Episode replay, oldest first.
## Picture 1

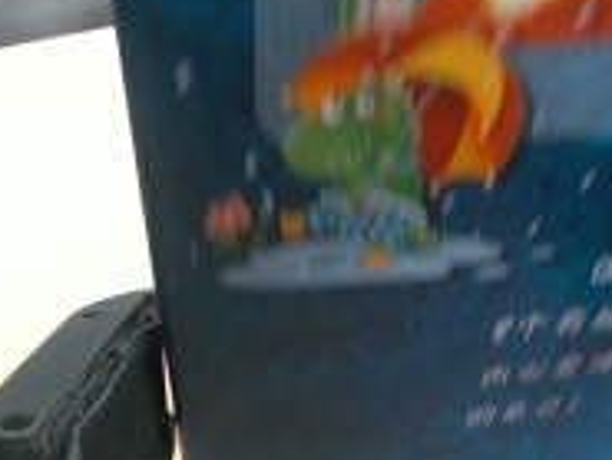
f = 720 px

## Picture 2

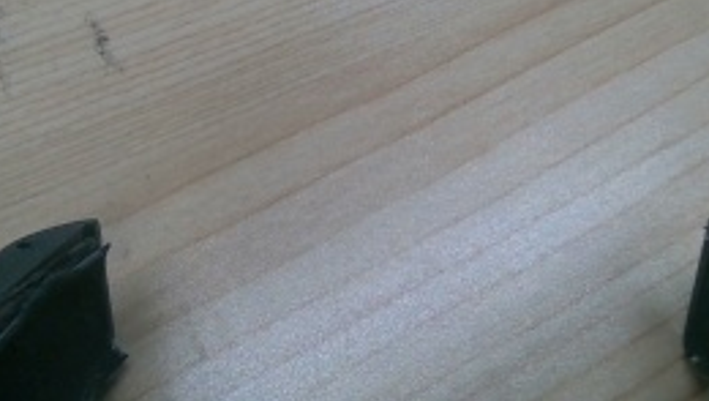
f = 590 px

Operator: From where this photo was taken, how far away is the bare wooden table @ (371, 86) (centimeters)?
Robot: 12.1cm.
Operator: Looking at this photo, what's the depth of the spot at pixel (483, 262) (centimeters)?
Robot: 10.4cm.
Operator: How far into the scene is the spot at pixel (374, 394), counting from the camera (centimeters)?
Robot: 9.4cm.
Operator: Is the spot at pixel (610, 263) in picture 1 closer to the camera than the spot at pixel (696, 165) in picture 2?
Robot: Yes.
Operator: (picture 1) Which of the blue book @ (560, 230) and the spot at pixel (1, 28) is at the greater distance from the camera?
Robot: The spot at pixel (1, 28).
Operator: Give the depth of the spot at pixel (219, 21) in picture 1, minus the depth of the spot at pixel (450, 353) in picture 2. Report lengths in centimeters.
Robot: -2.7cm.
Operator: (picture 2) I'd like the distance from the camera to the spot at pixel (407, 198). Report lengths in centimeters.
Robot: 11.0cm.
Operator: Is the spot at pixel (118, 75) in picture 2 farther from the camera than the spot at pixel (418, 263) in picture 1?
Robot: Yes.
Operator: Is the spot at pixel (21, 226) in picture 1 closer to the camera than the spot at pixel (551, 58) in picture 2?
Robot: No.
